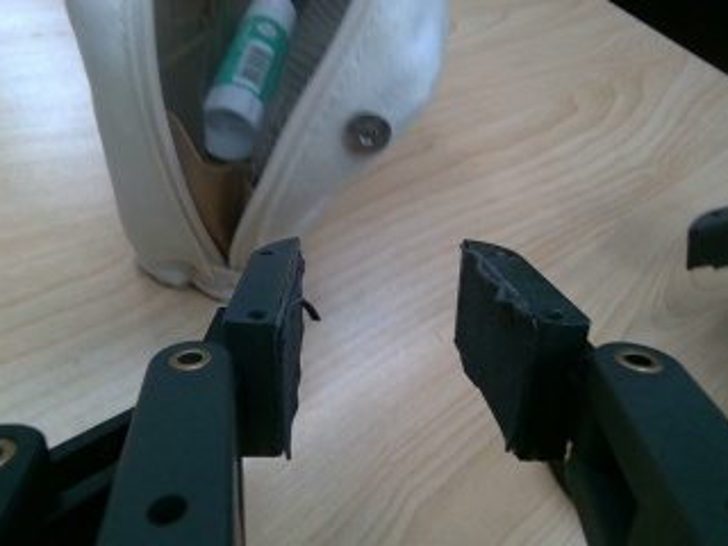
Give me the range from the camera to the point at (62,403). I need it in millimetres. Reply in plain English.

The point at (62,403) has a depth from the camera of 130 millimetres.

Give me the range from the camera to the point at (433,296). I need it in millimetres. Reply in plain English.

The point at (433,296) has a depth from the camera of 192 millimetres.

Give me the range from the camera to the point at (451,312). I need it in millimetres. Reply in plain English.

The point at (451,312) has a depth from the camera of 189 millimetres.

